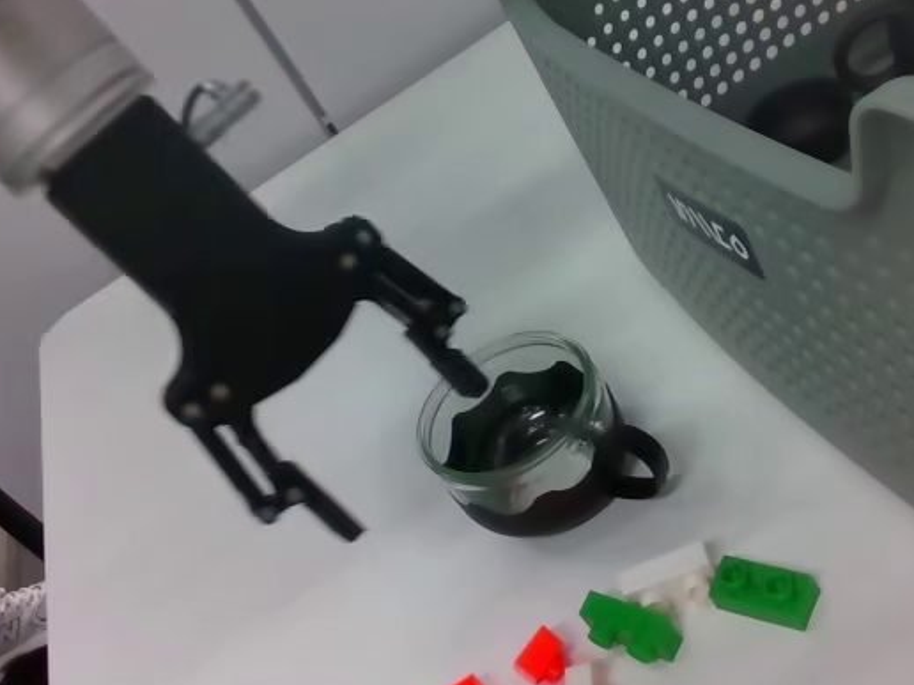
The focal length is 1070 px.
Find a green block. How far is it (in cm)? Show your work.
Position in the image: (780, 595)
Opposite edges: (714, 579), (816, 605)
Size in pixels = sqrt((816 - 714)^2 + (605 - 579)^2) = 105 px
Physical size: about 3.2 cm
Distance = focal length * physical size / size in pixels = 1070 * 3.2 / 105 = 32.6 cm
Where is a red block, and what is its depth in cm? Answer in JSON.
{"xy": [542, 661], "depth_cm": 36.2}
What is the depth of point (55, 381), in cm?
69.2
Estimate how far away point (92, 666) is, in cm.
48.1
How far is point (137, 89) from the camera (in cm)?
32.4
